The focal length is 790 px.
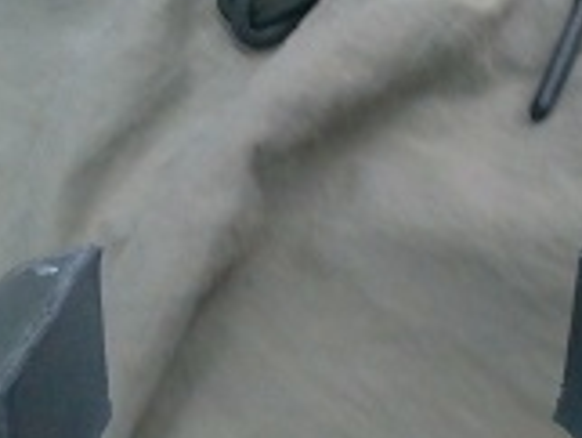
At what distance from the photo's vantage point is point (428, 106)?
20.3 centimetres

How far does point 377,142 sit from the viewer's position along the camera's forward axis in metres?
0.198

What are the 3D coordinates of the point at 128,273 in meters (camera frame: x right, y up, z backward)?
(-0.038, -0.013, -0.182)

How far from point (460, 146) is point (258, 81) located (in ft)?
0.174

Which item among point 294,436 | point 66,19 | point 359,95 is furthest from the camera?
point 66,19

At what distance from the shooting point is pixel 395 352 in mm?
175

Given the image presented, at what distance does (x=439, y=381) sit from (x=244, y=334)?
4.5cm

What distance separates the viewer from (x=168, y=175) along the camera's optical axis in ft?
0.641

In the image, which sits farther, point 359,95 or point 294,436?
point 359,95

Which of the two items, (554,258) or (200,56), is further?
(200,56)

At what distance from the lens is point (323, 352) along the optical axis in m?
0.176

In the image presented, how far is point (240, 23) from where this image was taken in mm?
219

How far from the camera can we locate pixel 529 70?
209mm

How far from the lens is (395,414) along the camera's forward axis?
16.9 centimetres

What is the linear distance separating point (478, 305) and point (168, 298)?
2.75 inches

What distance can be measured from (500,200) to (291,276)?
0.052 m

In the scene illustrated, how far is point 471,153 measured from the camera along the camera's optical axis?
196mm

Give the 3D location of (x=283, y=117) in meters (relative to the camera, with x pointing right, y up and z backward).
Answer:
(-0.002, 0.024, -0.192)

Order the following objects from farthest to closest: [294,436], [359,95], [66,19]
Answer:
[66,19], [359,95], [294,436]

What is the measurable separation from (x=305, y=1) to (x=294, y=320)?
9.3 centimetres

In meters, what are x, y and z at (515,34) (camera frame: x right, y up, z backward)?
(0.059, 0.049, -0.212)

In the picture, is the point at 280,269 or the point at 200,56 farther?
the point at 200,56

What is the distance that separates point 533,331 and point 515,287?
1.1cm
